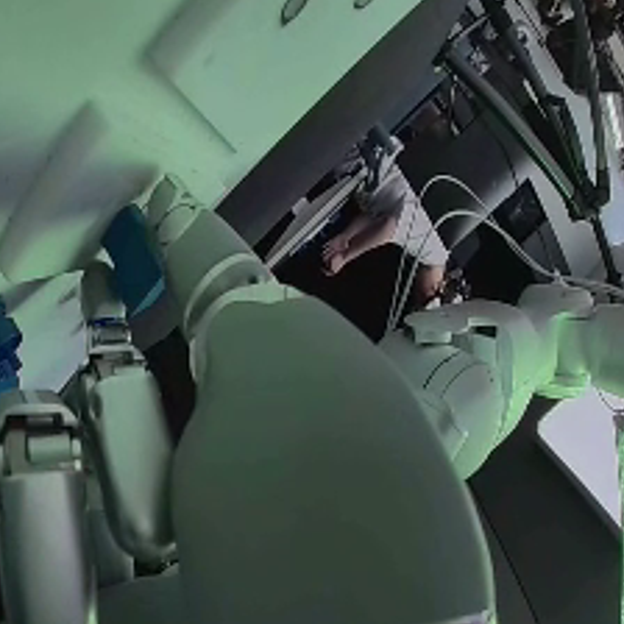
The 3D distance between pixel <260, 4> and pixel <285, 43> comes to 0.033 m.
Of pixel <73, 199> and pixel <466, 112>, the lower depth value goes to pixel <73, 199>.
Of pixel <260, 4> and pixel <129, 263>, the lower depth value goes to pixel <260, 4>.
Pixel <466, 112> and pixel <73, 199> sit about 1.546 m from each other.
